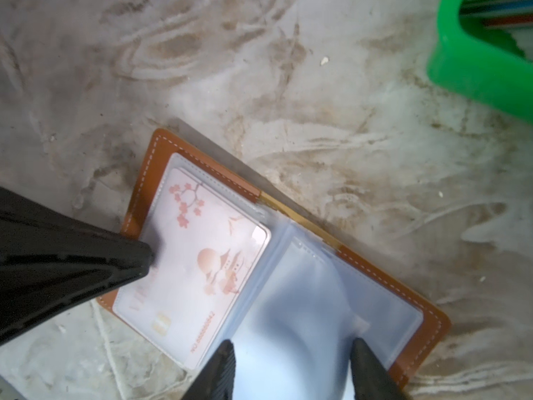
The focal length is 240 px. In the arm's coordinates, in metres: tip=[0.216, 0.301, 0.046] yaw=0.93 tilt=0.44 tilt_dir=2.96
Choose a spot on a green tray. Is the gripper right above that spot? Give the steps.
Green tray: pixel (514, 82)
Going straight down, the gripper lands at: (302, 314)
Offset right in the picture ≈ 0.065 m
Offset up in the picture ≈ 0.086 m
Picture right, in the arm's axes = (cos(yaw), sin(yaw)) = (cos(0.93), sin(0.93)) = (0.598, 0.802)
Picture up, in the arm's axes = (-sin(yaw), cos(yaw)) = (-0.802, 0.598)
Move = offset right × picture right + offset up × picture up = 0.065 × (0.598, 0.802) + 0.086 × (-0.802, 0.598) = (-0.030, 0.104) m
Target = tip + move = (0.216, 0.301) + (-0.030, 0.104) = (0.186, 0.405) m
Length of the move = √((-0.030)² + 0.104²) = 0.108 m
Lined up (within 0.02 m)? 0.108 ≥ 0.02, so no
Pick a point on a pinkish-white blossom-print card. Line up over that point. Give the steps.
Pinkish-white blossom-print card: pixel (199, 269)
Going straight down, the gripper lands at: (302, 314)
Offset right in the picture ≈ -0.049 m
Offset up in the picture ≈ 0.022 m
Picture right, in the arm's axes = (cos(yaw), sin(yaw)) = (cos(0.93), sin(0.93)) = (0.598, 0.802)
Picture up, in the arm's axes = (-sin(yaw), cos(yaw)) = (-0.802, 0.598)
Move = offset right × picture right + offset up × picture up = -0.049 × (0.598, 0.802) + 0.022 × (-0.802, 0.598) = (-0.047, -0.026) m
Target = tip + move = (0.216, 0.301) + (-0.047, -0.026) = (0.169, 0.275) m
Length of the move = √((-0.047)² + (-0.026)²) = 0.054 m
Lined up before moving (within 0.02 m)? 0.054 ≥ 0.02, so no
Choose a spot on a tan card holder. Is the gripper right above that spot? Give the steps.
Tan card holder: pixel (434, 318)
Going straight down, the gripper lands at: (302, 314)
Offset right in the picture ≈ 0.061 m
Offset up in the picture ≈ 0.003 m
Picture right, in the arm's axes = (cos(yaw), sin(yaw)) = (cos(0.93), sin(0.93)) = (0.598, 0.802)
Picture up, in the arm's axes = (-sin(yaw), cos(yaw)) = (-0.802, 0.598)
Move = offset right × picture right + offset up × picture up = 0.061 × (0.598, 0.802) + 0.003 × (-0.802, 0.598) = (0.034, 0.051) m
Target = tip + move = (0.216, 0.301) + (0.034, 0.051) = (0.250, 0.352) m
Length of the move = √(0.034² + 0.051²) = 0.061 m
Lined up (within 0.02 m)? 0.061 ≥ 0.02, so no
